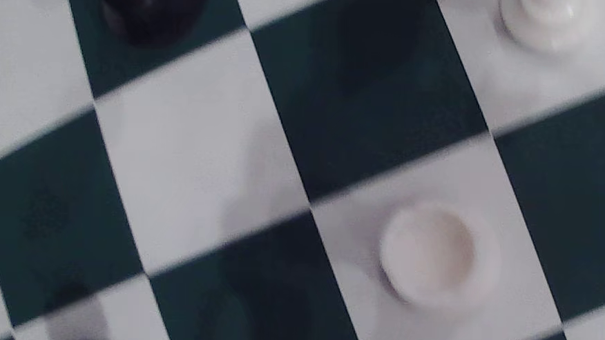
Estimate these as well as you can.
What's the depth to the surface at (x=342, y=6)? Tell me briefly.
Around 16.4 centimetres.
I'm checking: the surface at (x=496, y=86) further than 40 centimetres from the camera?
No.
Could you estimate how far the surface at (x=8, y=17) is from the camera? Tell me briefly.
18.1 centimetres or so.
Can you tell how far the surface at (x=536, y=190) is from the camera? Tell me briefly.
I'd say 15.3 centimetres.
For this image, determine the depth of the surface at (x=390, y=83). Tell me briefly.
The depth is 16.1 centimetres.
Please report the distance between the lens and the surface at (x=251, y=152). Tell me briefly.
The depth is 16.5 centimetres.
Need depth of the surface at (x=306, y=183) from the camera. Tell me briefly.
The surface at (x=306, y=183) sits about 16.2 centimetres away.
